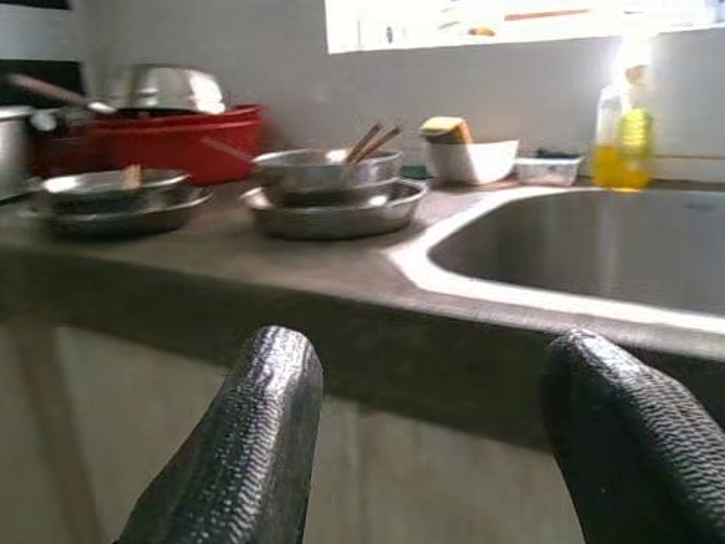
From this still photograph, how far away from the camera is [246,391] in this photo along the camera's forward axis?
0.076 metres

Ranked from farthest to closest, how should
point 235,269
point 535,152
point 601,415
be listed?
point 535,152 → point 235,269 → point 601,415

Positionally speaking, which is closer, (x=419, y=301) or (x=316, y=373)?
(x=316, y=373)

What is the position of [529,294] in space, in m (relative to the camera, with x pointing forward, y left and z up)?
(0.384, -0.108, -0.014)

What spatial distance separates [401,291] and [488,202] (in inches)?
12.85

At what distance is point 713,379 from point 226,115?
0.772 m

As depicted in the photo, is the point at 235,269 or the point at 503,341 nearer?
the point at 503,341

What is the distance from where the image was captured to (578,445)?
0.283ft

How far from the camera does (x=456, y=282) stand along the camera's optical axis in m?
0.415

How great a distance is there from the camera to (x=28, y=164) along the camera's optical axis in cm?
90.3

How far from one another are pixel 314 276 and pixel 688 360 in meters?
0.252

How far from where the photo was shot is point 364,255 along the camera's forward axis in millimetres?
492

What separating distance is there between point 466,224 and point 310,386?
523mm

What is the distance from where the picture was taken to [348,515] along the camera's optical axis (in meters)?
0.484

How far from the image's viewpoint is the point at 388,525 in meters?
0.463

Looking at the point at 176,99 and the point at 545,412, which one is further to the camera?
the point at 176,99

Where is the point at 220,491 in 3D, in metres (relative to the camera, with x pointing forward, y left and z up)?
(0.060, 0.014, -0.022)

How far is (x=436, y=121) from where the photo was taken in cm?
80.4

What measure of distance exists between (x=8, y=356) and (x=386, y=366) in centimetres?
48.9

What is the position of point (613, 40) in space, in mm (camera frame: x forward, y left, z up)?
(765, -321, 295)

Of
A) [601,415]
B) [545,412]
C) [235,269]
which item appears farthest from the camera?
[235,269]

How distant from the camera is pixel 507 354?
1.108 ft

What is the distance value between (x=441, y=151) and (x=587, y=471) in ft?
2.462
